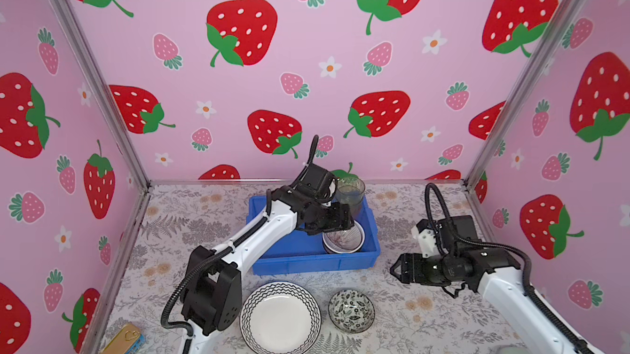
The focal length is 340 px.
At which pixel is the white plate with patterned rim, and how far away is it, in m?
(279, 320), 0.895 m
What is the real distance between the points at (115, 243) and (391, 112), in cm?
97.3
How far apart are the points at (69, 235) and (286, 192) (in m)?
0.58
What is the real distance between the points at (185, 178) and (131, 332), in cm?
61.0
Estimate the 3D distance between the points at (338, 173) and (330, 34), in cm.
47.7
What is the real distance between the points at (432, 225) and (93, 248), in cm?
91.9
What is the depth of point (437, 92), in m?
1.02
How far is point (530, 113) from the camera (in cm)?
97.6
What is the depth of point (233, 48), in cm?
91.7
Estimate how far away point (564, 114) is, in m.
0.83
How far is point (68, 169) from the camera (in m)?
0.86
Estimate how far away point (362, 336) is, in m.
0.89
